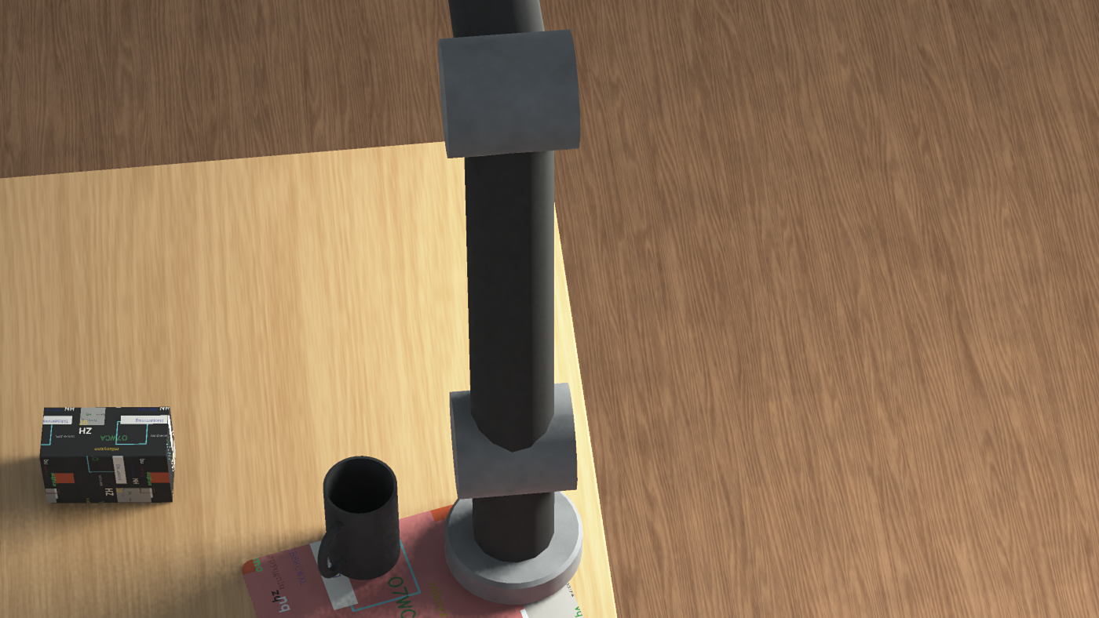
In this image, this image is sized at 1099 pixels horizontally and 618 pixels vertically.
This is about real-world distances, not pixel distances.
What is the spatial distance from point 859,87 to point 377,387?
59.21 inches

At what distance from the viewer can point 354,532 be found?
142.37 inches

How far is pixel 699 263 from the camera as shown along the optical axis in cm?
495.7

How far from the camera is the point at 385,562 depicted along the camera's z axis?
3669mm

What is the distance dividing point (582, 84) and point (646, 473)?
66.6 cm

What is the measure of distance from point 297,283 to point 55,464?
36.7 cm

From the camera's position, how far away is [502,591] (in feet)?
11.946

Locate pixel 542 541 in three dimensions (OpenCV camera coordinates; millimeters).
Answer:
(-6, 226, 3646)

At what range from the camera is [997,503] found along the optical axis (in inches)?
185.64

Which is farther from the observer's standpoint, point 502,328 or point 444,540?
point 444,540

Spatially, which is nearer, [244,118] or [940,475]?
[940,475]

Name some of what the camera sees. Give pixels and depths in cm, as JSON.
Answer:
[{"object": "box", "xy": [107, 455], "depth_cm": 367.8}]

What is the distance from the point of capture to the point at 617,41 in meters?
5.205

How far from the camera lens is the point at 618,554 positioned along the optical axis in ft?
15.304

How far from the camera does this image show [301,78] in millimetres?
5160

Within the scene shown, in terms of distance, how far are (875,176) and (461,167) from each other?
1.166m

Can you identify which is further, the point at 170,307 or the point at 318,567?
the point at 170,307

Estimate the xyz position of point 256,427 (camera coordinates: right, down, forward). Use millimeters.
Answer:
(-297, 120, 3798)
